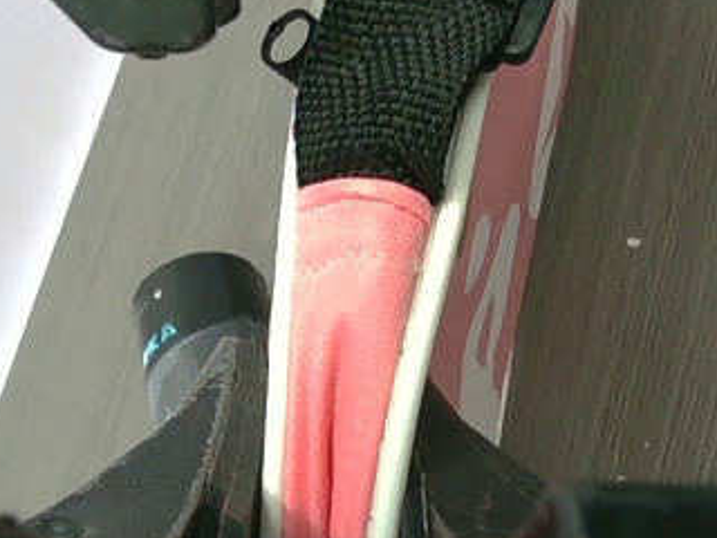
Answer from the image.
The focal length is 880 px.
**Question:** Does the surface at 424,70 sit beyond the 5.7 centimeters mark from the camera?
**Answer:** yes

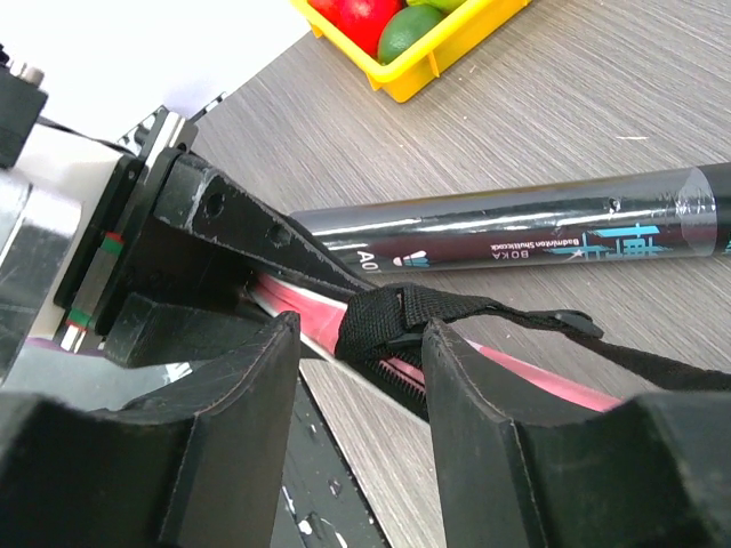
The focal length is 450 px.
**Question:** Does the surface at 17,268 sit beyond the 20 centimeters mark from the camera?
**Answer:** no

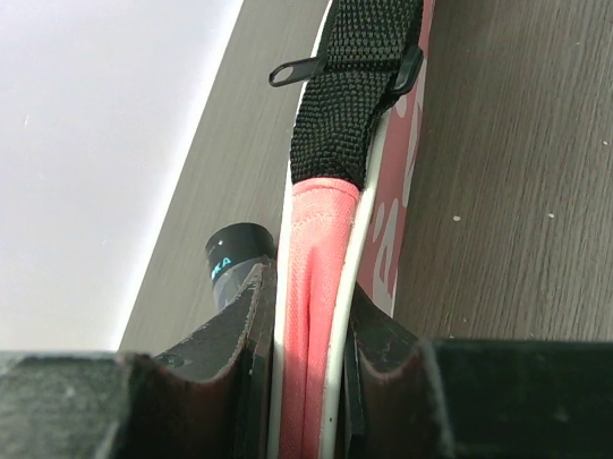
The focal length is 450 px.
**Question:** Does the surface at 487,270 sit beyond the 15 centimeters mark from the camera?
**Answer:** yes

